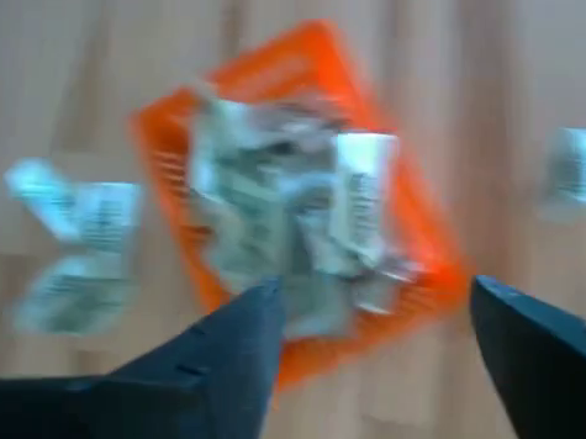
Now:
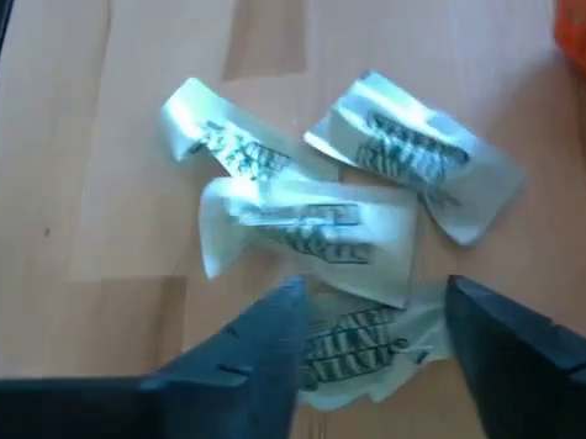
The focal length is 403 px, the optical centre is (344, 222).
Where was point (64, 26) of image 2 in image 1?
out of view
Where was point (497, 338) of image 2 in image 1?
on the gripper
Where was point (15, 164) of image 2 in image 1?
out of view
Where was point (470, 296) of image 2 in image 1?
on the gripper
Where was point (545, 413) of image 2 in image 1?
on the gripper
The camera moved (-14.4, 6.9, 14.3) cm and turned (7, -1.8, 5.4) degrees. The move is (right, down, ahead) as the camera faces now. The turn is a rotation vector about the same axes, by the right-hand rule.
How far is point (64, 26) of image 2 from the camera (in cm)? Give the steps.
In image 1: out of view, so can't triangulate
Estimated depth ~ 14.4 cm
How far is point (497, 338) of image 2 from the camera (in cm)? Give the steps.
In image 1: it moves with the camera, so can't triangulate
Estimated depth ~ 7.8 cm
